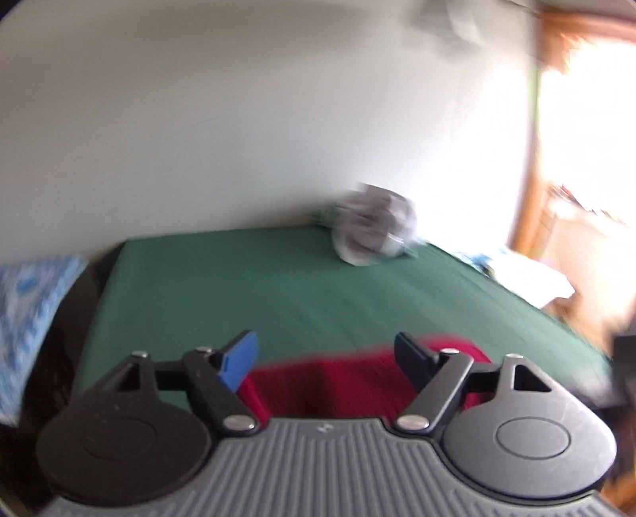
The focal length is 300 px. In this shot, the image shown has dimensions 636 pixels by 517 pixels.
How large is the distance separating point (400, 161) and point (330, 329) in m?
0.668

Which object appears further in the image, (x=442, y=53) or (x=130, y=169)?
(x=442, y=53)

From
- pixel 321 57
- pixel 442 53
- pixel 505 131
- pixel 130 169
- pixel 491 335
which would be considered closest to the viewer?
pixel 491 335

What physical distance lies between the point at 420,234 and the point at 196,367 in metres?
0.687

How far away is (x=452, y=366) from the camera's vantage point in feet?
0.295

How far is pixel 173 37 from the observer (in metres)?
0.453

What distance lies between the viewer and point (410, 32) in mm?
700

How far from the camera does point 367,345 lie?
1.317 feet

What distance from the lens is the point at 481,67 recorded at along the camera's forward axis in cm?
87.2

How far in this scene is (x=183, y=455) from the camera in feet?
0.152

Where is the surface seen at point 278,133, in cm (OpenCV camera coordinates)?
(-11.7, -32.3, 68.5)

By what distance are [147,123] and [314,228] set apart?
0.512 m

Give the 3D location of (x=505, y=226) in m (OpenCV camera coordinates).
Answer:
(0.930, -0.198, 1.346)

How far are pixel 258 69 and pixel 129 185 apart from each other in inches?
15.81

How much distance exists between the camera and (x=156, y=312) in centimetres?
40.5

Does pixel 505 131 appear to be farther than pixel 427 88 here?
Yes

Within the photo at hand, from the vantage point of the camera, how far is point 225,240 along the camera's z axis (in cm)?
68.4

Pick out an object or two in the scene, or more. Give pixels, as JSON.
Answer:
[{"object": "sweater", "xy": [357, 381]}, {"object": "blue patterned cloth", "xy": [28, 318]}]
